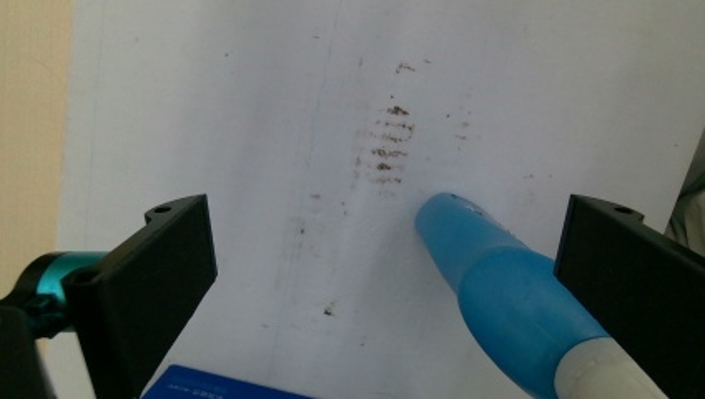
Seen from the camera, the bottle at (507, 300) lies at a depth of 14.3 centimetres.
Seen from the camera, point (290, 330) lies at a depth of 31.8 centimetres.
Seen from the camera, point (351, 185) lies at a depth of 29.5 centimetres.
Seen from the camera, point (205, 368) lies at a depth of 32.7 centimetres.
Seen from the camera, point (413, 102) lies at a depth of 28.3 centimetres.
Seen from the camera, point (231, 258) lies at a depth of 30.8 centimetres.
